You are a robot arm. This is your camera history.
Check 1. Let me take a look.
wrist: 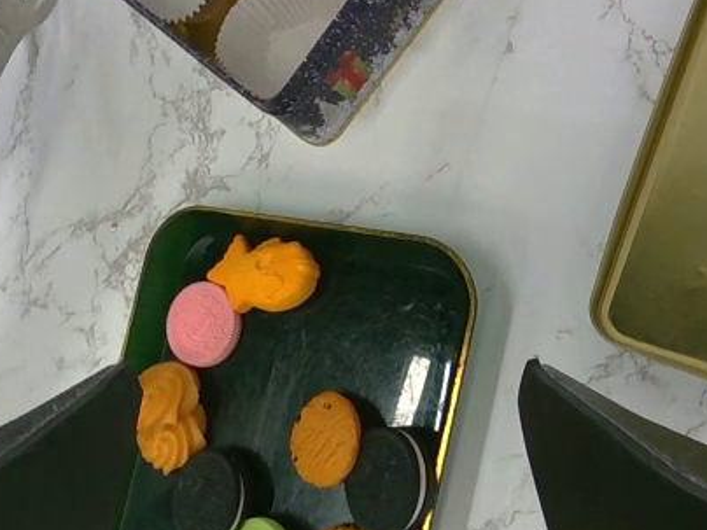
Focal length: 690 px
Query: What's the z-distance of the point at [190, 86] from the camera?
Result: 40.5 cm
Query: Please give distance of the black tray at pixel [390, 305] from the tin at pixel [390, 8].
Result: 13.6 cm
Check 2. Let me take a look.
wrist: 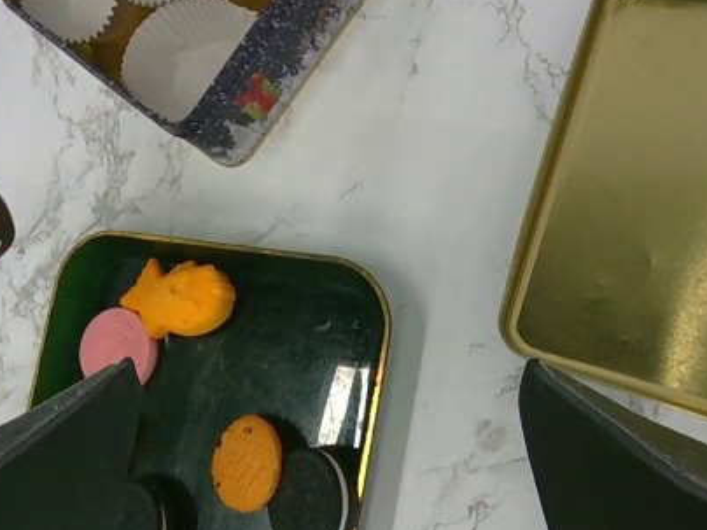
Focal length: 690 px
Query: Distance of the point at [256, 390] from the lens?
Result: 32.0 cm
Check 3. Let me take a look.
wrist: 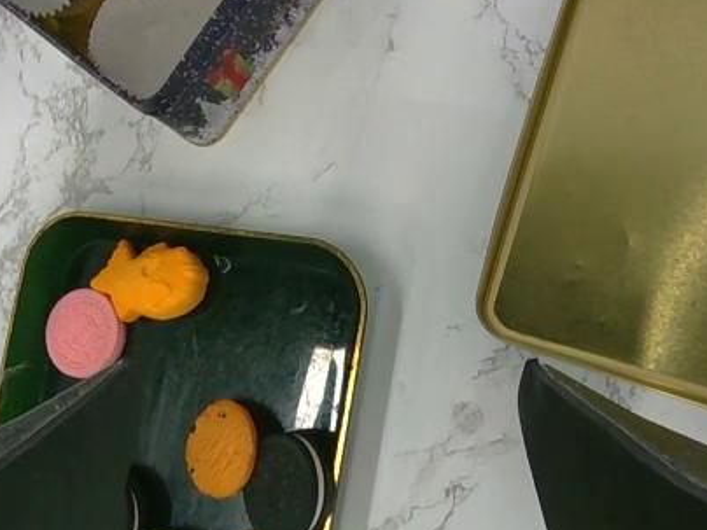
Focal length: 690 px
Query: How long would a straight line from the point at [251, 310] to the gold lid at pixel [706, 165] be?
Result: 20.0 cm
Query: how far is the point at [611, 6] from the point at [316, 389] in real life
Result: 20.6 cm
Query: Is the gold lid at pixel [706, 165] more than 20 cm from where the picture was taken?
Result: Yep
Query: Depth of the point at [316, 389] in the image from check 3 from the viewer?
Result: 30.0 cm
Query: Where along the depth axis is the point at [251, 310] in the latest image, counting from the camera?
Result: 31.7 cm
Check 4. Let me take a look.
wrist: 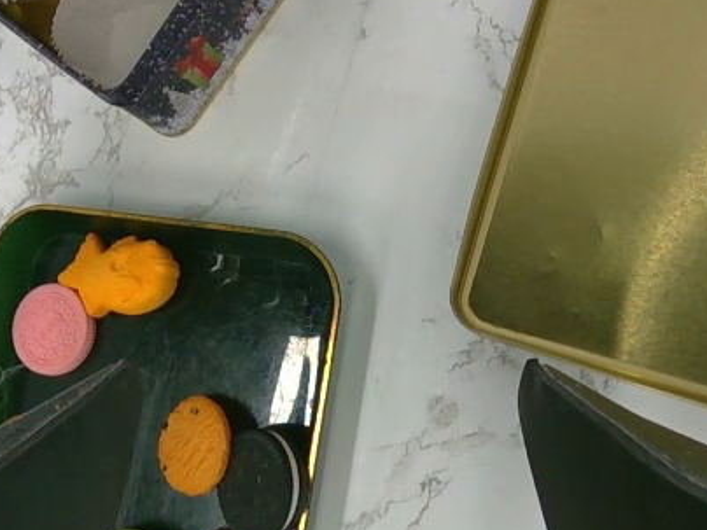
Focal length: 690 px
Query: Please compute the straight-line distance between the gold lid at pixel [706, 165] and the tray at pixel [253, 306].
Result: 19.4 cm
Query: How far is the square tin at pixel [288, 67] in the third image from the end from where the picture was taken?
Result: 32.6 cm
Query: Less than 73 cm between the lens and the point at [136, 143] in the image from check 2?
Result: Yep
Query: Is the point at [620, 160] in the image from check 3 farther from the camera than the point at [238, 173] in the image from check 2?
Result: Nope
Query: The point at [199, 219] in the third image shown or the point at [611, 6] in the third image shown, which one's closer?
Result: The point at [611, 6] in the third image shown
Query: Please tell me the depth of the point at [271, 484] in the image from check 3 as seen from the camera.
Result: 27.7 cm
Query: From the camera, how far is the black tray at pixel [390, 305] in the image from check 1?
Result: 31.8 cm
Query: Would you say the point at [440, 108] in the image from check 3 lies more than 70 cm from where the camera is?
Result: Nope
